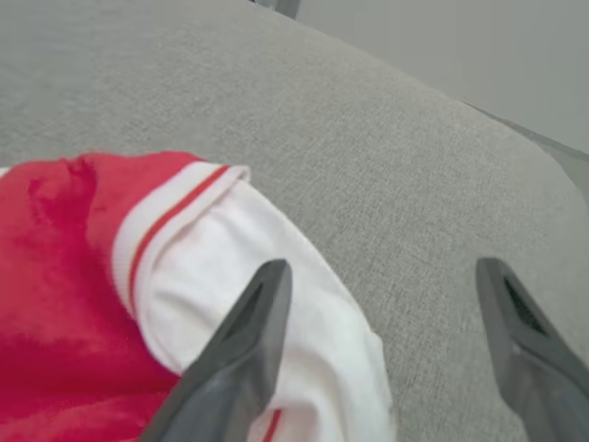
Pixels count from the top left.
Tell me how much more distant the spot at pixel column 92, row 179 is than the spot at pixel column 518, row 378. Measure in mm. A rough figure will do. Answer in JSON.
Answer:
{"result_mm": 80}
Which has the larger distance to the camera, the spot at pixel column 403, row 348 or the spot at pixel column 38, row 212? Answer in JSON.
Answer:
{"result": "spot at pixel column 403, row 348"}
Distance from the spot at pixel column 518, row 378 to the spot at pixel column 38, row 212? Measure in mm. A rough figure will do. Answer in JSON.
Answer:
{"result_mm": 136}
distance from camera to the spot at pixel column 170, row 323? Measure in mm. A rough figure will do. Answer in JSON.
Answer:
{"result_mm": 123}
